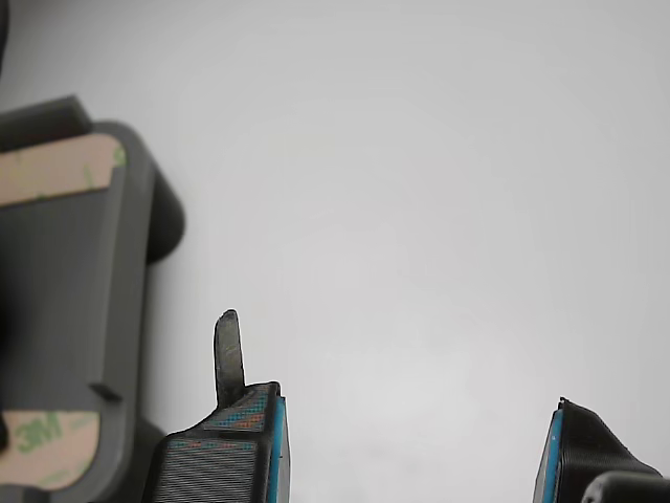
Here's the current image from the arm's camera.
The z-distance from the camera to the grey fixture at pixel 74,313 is 26.4 cm.
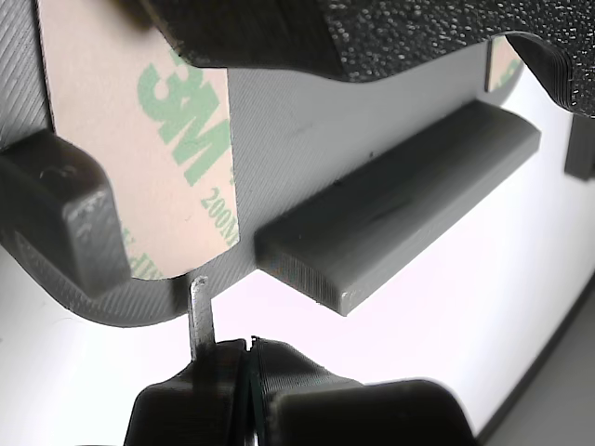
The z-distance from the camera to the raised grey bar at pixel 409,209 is 12.8 cm.
